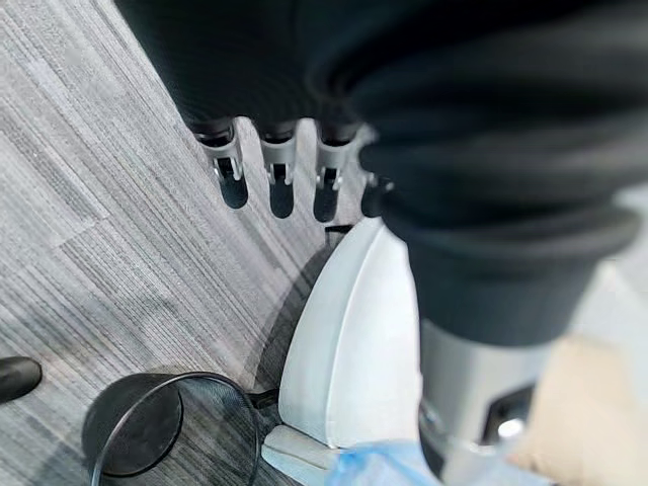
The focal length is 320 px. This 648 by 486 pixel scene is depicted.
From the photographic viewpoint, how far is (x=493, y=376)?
0.205ft

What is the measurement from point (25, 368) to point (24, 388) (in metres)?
0.03

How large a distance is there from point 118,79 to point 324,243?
1.815ft

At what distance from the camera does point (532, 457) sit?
54.6 cm

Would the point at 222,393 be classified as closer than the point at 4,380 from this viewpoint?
No

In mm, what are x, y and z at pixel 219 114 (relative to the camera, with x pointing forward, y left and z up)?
(91, 32, 42)

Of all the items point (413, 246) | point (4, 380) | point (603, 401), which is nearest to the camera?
point (413, 246)

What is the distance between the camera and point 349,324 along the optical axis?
562 mm

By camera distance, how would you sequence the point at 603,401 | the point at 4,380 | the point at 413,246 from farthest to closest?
the point at 603,401, the point at 4,380, the point at 413,246

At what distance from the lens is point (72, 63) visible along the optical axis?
537 mm

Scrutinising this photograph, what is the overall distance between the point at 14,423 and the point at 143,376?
166 mm

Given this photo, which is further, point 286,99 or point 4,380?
point 4,380

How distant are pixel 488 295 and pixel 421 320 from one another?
0.65 inches

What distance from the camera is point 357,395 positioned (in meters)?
0.49

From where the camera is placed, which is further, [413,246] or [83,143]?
[83,143]

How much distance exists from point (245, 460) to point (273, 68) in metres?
0.76

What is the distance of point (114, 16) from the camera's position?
1.937 ft

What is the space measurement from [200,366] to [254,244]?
0.28m

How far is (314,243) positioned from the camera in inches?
33.52

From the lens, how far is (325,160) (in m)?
0.14

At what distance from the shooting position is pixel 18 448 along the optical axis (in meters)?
0.44

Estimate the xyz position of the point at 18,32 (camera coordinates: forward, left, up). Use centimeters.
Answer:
(49.3, 50.1, 36.7)

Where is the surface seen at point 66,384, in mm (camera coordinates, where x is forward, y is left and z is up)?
(484, 405, -188)
